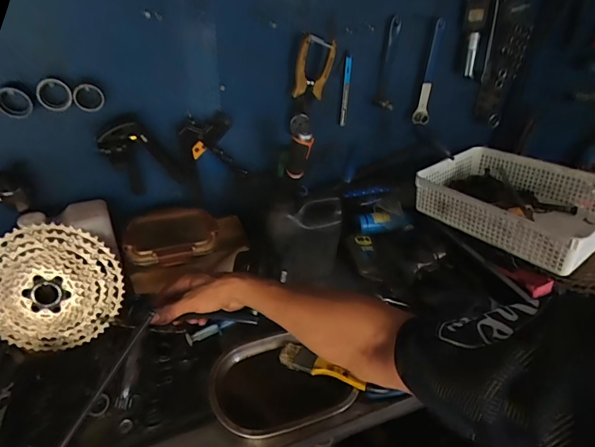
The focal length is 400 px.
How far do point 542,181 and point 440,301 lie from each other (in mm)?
380

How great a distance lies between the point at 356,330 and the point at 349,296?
0.332 m

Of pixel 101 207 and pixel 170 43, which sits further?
pixel 101 207

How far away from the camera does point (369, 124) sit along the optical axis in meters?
0.770

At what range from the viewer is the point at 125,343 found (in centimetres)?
61.0

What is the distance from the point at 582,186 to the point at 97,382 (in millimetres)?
932

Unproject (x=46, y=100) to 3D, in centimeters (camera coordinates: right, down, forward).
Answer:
(-34.2, -16.8, 54.0)

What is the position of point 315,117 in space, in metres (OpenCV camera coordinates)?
(0.033, -0.195, 0.730)

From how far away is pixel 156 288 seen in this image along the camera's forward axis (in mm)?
690

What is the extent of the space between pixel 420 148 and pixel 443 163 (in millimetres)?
63

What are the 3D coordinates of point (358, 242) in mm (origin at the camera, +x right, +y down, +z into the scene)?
(128, 39, 821)

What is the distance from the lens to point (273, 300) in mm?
524

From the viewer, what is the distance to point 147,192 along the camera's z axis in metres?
0.673

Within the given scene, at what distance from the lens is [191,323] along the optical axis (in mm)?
620

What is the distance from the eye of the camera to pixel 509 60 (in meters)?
0.807

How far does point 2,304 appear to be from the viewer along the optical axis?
57.3 cm

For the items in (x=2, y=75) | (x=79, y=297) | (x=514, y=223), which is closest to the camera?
(x=2, y=75)

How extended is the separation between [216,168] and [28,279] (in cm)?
32.5

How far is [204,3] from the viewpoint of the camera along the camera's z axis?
1.836 ft

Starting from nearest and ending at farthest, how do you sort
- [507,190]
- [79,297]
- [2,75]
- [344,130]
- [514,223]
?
[2,75]
[79,297]
[514,223]
[344,130]
[507,190]

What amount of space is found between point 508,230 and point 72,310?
722 millimetres

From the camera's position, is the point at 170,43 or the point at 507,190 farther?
the point at 507,190

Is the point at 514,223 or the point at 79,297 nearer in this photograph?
the point at 79,297
